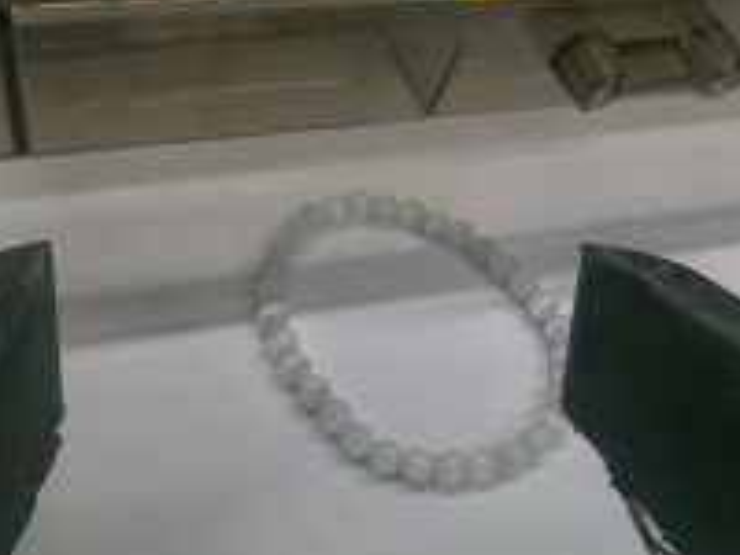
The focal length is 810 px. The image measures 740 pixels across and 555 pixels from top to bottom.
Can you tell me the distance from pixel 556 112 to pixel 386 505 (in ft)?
0.393

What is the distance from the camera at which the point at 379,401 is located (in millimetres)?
149

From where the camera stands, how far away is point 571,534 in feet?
0.469

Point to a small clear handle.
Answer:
(645, 49)

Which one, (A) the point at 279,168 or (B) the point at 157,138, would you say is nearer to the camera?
(B) the point at 157,138

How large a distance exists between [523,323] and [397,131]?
0.188 ft

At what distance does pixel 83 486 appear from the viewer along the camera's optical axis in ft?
0.409

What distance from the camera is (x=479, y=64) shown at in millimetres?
143

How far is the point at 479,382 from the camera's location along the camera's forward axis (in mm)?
157

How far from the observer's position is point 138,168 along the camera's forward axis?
0.170 m

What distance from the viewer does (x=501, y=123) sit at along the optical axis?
0.680ft

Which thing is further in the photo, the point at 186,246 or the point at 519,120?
the point at 519,120

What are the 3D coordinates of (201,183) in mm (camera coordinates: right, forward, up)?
(-37, 171, 20)

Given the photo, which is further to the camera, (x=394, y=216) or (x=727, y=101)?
(x=727, y=101)

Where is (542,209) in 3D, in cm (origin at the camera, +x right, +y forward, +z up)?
(3.8, 19.2, 1.5)

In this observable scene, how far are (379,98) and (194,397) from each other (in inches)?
2.42

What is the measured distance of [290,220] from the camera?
0.556ft

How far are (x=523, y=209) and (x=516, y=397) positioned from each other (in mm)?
51
